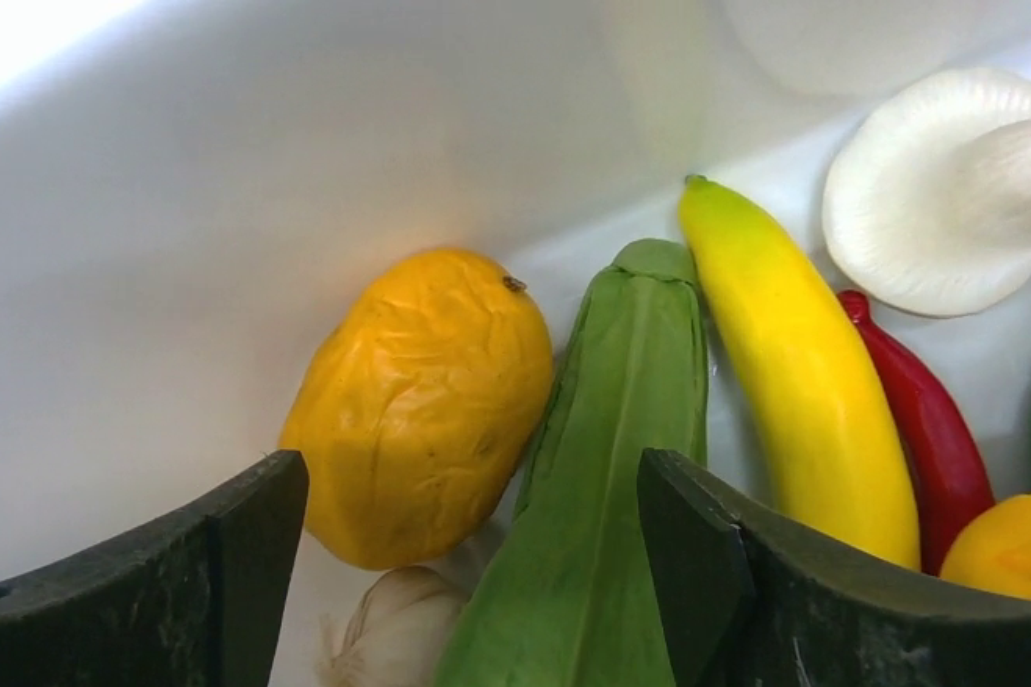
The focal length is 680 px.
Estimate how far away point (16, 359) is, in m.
0.111
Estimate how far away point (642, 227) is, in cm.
19.2
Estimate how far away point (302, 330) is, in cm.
17.6
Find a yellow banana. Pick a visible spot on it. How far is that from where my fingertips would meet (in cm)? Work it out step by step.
Where the fingertips would meet: pixel (472, 464), depth: about 14.9 cm
Yellow banana: pixel (837, 468), depth: about 16.0 cm
Ahead = object depth - fingertip depth = 16.0 - 14.9 = 1.1 cm
Right of the fingertips: about 8.6 cm
Down from the fingertips: about 0.3 cm
Straight-line distance = sqrt(ahead^2 + right^2 + down^2) = sqrt(1.1^2 + 8.6^2 + 0.3^2) = 8.7 cm
